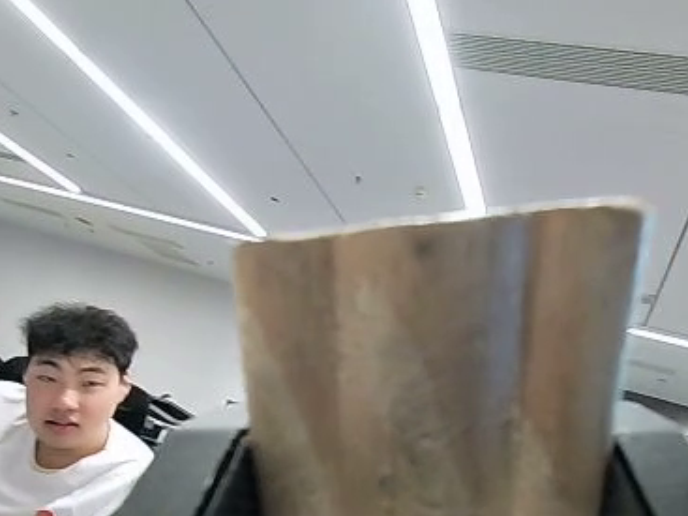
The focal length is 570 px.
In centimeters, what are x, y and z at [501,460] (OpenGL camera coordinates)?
(1.8, -2.3, -6.2)

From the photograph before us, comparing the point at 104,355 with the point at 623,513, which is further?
the point at 104,355

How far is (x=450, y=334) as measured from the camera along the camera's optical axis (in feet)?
0.20

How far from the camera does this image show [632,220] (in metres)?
0.06

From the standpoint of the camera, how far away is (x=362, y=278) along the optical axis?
2.47 inches

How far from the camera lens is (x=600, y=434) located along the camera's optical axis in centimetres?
6.3

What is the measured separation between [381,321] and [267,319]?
0.047ft

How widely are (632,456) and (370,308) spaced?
0.119ft

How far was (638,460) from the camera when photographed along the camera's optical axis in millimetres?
60

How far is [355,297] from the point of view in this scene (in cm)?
6.3

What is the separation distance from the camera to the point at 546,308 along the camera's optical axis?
0.06 m

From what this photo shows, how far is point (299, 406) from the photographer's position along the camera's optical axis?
0.219 feet

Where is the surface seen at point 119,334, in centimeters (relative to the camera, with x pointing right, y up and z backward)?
(-44.5, -16.0, -119.9)

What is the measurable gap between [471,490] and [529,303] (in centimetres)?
2.3

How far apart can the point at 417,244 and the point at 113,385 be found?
48.76 inches

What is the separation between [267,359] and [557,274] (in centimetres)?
3.5

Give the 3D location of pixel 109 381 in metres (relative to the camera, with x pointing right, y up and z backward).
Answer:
(-0.460, -0.249, -1.172)

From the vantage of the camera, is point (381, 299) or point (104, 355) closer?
point (381, 299)

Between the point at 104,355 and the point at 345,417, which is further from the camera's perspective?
the point at 104,355

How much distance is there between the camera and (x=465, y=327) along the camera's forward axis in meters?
0.06
